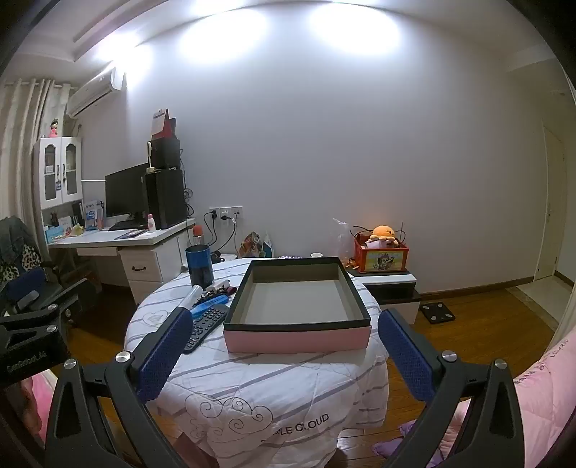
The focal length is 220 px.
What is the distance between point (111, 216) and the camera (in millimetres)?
1602

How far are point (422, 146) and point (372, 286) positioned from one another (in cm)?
106.3

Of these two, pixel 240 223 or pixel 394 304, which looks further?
pixel 240 223

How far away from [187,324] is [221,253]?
1.597 m

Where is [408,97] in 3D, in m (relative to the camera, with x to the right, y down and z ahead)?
(0.905, -1.093, 1.151)

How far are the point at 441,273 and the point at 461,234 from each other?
1.217ft

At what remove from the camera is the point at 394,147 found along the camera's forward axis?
128.3cm

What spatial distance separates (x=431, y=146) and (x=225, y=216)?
161.2 cm

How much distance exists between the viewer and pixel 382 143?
128.5cm

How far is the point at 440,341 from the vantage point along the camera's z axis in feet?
3.650

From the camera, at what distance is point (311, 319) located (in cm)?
42.0

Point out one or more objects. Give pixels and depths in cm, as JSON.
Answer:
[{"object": "black remote", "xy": [205, 325], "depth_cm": 39.5}, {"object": "blue flat stick", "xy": [208, 304], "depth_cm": 46.7}, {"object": "white striped cloth", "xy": [288, 381], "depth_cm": 27.5}, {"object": "orange plush", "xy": [383, 232], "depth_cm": 132.3}, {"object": "blue cap", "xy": [199, 258], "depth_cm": 53.3}]

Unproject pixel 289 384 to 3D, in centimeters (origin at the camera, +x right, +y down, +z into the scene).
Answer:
(0.8, 19.3, 27.1)

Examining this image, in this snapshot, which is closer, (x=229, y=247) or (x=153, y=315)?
(x=153, y=315)

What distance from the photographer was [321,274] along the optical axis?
58.0 cm

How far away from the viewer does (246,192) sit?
1487 mm

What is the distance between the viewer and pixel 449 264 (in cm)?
147.7
